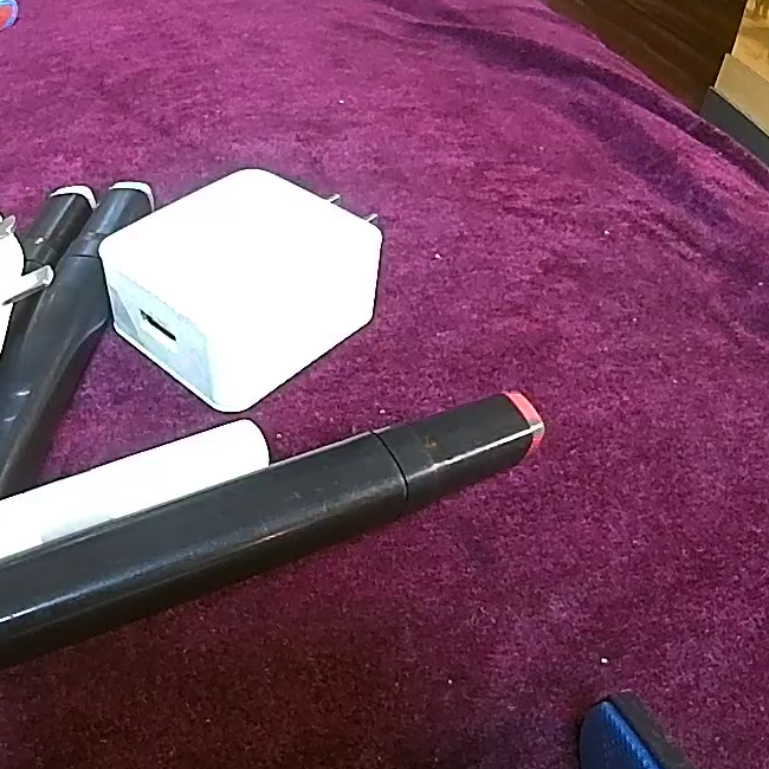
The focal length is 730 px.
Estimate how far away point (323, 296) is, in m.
0.147
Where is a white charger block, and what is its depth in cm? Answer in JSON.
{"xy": [233, 286], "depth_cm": 14.1}
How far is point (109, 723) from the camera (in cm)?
11.2
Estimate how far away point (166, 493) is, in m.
0.121
